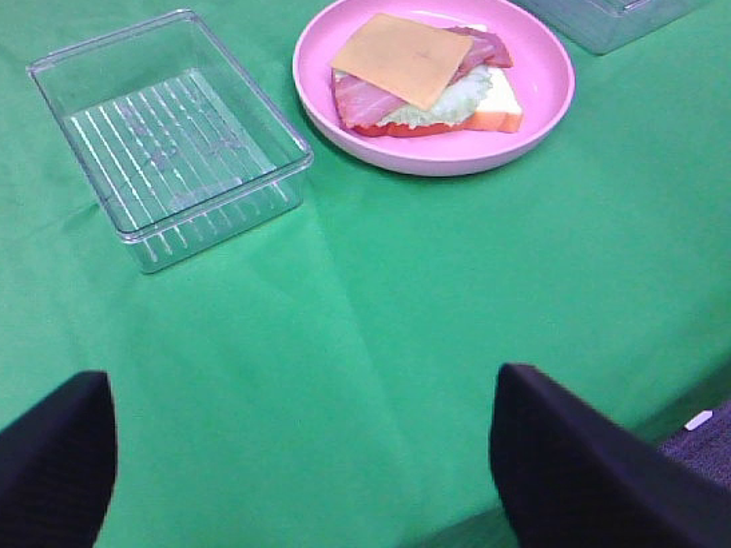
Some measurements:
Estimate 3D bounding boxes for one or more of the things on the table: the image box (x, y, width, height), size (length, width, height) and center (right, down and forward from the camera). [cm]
1. clear plastic tray: [28, 9, 285, 264], [19.1, 13.2, 5.0], [-13.7, -10.0, 45.4] cm

